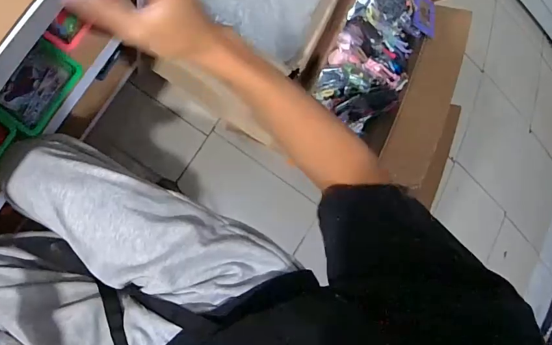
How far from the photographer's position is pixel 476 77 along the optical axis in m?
1.44

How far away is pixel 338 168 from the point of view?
38.9cm

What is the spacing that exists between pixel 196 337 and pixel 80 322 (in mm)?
175

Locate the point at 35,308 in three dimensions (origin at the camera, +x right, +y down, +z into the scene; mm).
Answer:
(-331, 218, 492)

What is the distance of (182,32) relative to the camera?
29.0cm

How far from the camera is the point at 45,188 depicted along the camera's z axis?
0.45 m

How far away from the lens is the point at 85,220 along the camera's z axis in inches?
17.81

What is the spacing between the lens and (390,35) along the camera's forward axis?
0.76 metres

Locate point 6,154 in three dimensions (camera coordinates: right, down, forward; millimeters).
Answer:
(-372, -15, 469)

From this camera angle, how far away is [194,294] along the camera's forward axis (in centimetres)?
47.8

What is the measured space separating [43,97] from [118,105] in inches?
20.42

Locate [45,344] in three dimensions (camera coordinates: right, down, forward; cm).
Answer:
(-29.9, 26.4, 46.8)

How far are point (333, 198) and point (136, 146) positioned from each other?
79.2 cm

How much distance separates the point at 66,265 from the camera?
58.5 cm

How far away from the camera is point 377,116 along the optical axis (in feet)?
2.54
